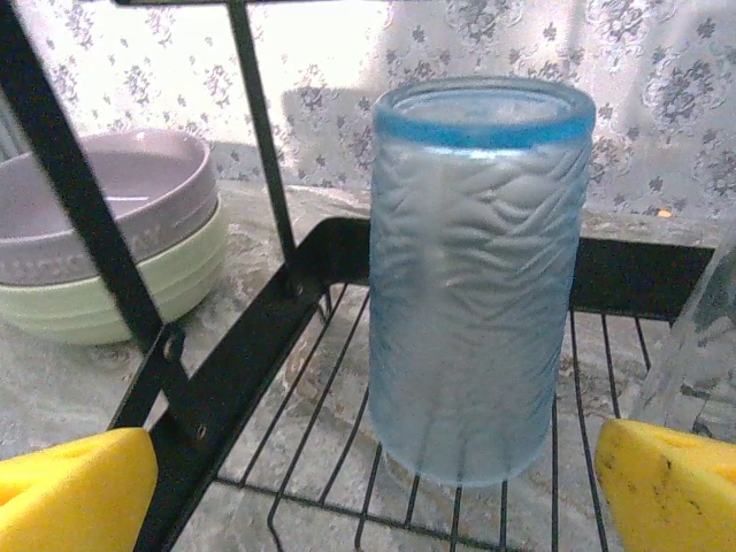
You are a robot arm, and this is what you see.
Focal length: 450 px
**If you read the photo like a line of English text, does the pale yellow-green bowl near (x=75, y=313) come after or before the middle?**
before

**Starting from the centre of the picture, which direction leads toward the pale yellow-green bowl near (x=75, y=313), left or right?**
left

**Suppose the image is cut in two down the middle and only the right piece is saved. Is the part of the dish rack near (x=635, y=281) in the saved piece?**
yes

